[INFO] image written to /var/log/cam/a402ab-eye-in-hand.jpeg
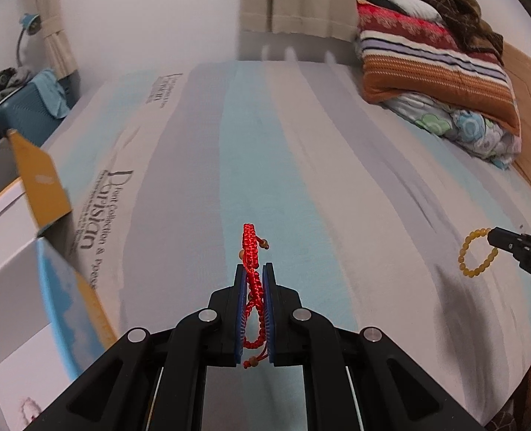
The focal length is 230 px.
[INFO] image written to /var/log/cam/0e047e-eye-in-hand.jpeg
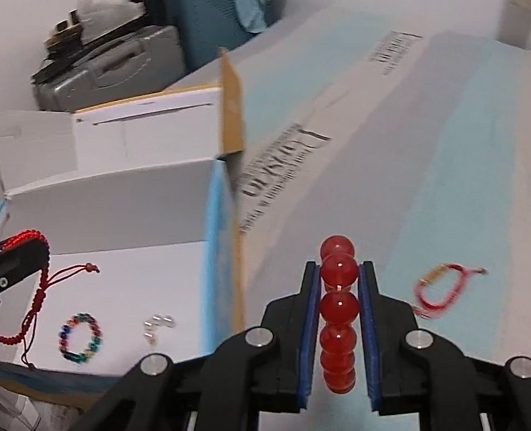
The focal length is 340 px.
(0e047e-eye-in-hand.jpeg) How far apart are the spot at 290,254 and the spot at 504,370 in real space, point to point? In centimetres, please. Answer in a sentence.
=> I'd say 35.2 cm.
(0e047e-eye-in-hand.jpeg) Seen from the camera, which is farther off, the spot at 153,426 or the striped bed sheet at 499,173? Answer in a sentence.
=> That would be the striped bed sheet at 499,173.
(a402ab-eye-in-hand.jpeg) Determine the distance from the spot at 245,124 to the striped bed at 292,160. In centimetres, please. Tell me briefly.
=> About 17.3 cm apart.
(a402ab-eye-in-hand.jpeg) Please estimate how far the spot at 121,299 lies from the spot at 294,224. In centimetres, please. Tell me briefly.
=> Estimated: 25.4 cm.
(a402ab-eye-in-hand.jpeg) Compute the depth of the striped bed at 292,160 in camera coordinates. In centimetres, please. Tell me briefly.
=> Depth: 42.8 cm.
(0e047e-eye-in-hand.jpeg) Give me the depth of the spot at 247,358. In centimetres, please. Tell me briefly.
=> 7.2 cm or so.
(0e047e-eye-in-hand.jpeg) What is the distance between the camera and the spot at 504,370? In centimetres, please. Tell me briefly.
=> Looks like 5.4 cm.
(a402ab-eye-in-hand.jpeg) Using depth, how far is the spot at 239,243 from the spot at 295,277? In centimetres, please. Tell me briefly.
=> Estimated: 8.4 cm.
